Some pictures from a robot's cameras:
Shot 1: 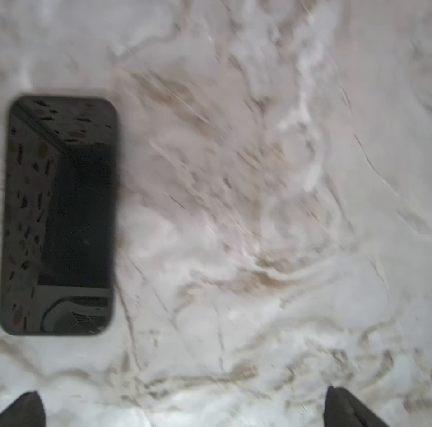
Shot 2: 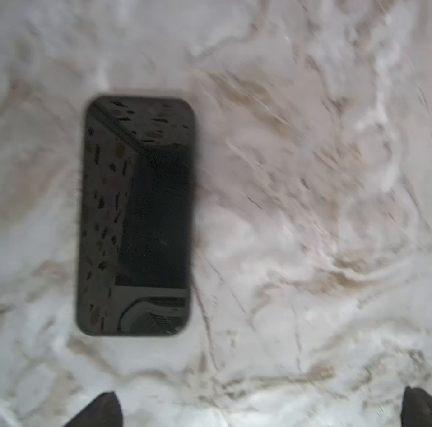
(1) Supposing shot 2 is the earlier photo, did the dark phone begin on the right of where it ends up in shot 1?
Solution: yes
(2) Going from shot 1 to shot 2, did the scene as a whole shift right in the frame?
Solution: yes
